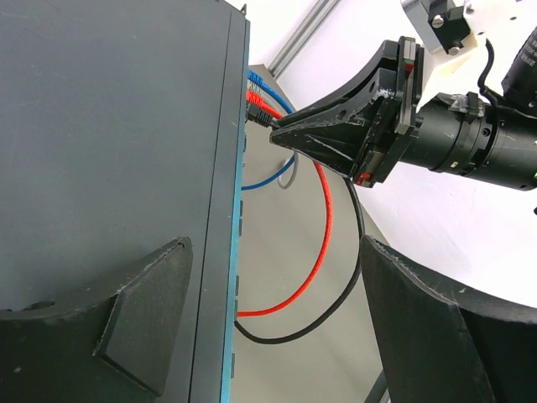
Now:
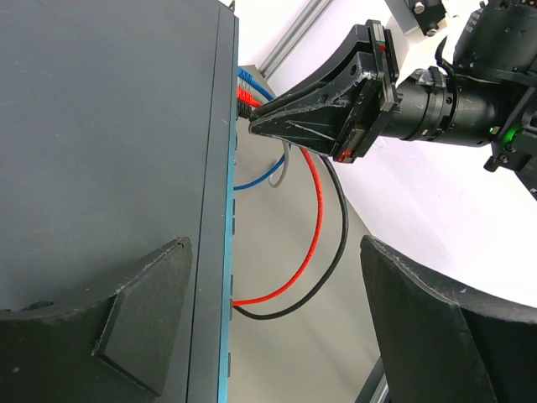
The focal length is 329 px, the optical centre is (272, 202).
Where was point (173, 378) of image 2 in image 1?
[178, 377]
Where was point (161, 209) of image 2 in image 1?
[169, 210]
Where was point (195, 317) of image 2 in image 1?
[201, 317]
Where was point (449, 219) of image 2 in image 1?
[460, 221]
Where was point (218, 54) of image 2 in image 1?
[227, 57]
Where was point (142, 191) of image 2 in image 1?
[150, 193]
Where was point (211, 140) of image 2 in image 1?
[218, 142]
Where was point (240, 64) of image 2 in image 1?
[249, 64]
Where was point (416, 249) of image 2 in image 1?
[426, 251]
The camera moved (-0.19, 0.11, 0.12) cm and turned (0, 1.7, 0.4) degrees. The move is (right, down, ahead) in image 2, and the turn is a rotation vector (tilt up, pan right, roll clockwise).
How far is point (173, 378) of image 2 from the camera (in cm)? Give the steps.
In image 1: (178, 377)
Lens distortion: small
With the camera's turn undone = (178, 377) rotated by (0, -1.7, -0.4) degrees = (169, 379)
Parallax in x = 169 - 173 = -4 px, too small to triangulate
Depth ~ 13.9 cm
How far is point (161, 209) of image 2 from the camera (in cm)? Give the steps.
In image 1: (169, 210)
Lens distortion: small
With the camera's turn undone = (169, 210) rotated by (0, -1.7, -0.4) degrees = (158, 211)
Parallax in x = 158 - 161 = -3 px, too small to triangulate
Depth ~ 16.9 cm
